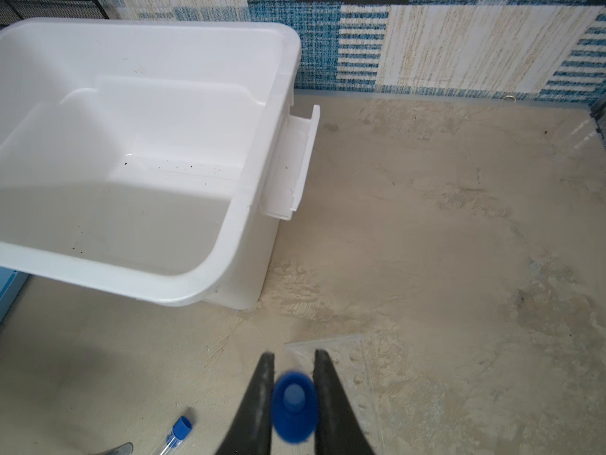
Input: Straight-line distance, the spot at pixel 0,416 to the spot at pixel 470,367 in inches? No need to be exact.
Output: ~19 in
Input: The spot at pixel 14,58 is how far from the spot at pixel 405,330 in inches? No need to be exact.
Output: They're about 20 in apart.
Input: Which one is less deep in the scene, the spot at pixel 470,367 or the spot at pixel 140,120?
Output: The spot at pixel 470,367 is the nearer one.
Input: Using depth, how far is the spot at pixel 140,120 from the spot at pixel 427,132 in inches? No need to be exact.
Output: It's about 16 in.
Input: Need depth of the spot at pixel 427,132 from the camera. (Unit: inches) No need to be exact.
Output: The spot at pixel 427,132 sits about 15 in away.
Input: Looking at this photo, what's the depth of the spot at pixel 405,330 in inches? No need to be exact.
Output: Maybe 11 in.
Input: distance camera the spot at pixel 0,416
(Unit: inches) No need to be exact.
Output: Close to 10 in.
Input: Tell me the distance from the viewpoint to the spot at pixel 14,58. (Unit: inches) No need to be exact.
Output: 10 in, roughly.
